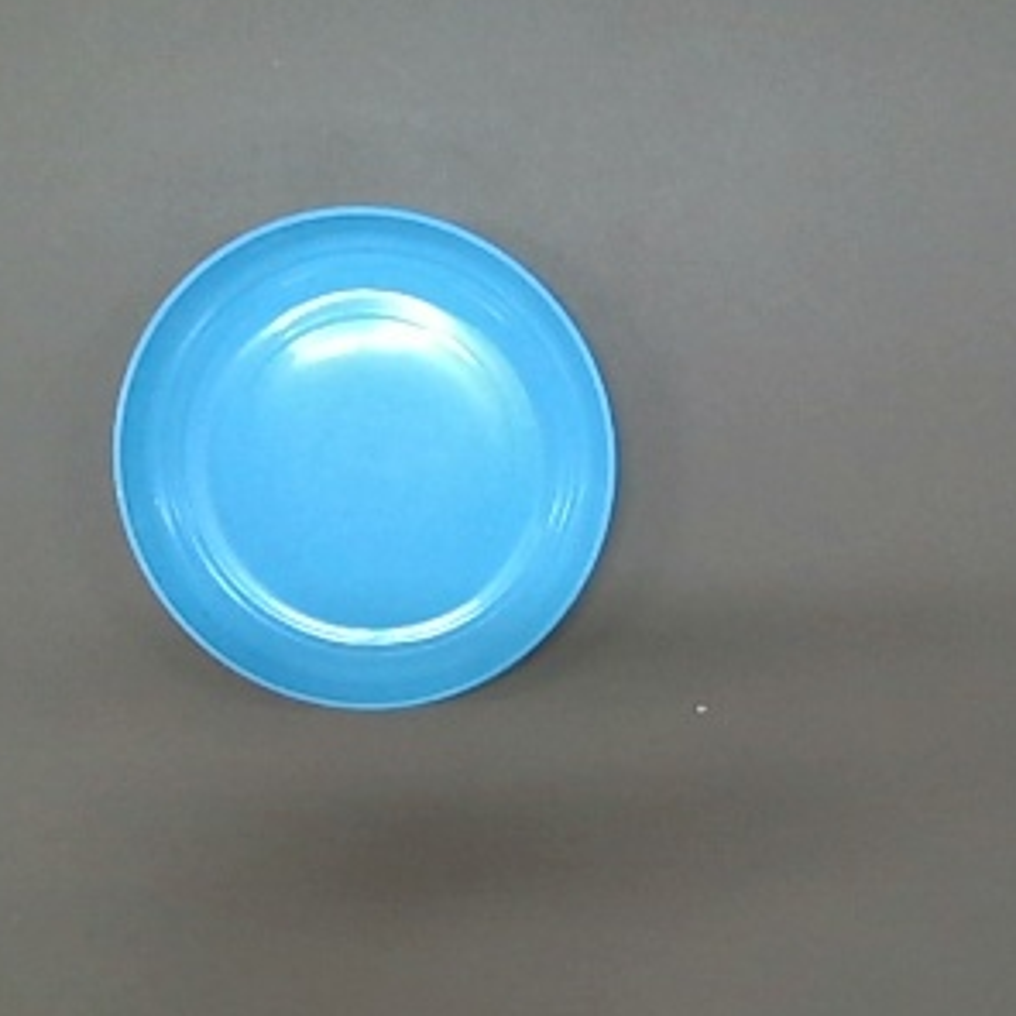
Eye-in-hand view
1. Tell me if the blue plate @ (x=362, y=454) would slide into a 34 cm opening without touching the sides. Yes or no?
Yes
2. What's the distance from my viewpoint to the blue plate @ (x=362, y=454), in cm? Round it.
Its depth is about 54 cm.
